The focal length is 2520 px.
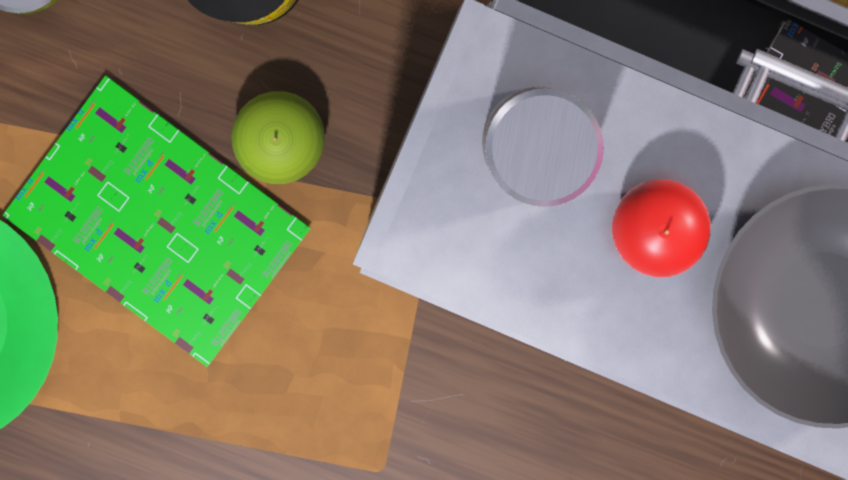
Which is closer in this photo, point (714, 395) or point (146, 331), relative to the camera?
point (714, 395)

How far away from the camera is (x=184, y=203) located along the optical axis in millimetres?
2098

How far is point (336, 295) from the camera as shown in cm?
211.3

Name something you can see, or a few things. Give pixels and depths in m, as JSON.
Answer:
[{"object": "can", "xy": [542, 146], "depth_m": 1.576}]

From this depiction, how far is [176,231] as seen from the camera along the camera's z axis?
209.9cm

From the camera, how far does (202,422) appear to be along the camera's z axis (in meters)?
2.121

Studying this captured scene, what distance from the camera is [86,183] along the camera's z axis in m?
2.096

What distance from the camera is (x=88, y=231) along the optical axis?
209.9cm

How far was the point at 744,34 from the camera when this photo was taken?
1919 mm

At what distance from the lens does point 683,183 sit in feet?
5.536

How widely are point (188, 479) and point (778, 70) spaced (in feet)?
2.214

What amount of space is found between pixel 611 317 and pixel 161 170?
0.540m

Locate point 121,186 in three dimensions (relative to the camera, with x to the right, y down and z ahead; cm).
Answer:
(-25.1, -4.4, 209.7)

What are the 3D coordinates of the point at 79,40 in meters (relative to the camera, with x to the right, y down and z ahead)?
(-0.287, -0.166, 2.098)

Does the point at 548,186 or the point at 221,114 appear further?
the point at 221,114

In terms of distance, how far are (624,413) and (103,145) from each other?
490 mm

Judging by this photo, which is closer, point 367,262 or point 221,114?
point 367,262

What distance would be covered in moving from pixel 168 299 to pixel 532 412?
0.319m
